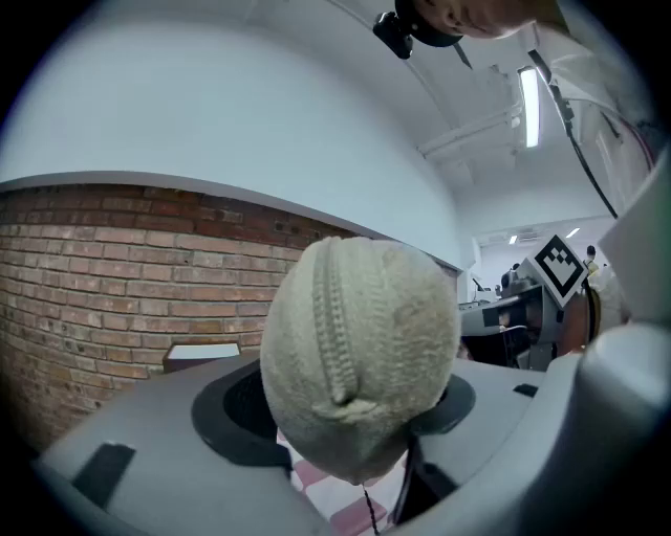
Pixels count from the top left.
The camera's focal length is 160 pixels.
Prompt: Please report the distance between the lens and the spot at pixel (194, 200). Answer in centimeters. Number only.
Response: 44

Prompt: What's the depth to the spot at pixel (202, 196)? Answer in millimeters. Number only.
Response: 462

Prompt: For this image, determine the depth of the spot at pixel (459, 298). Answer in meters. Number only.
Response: 2.35

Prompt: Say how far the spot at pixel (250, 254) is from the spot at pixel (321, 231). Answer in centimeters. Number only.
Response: 36

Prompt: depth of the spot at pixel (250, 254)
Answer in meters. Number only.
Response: 0.57

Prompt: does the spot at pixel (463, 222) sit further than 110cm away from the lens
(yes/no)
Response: yes

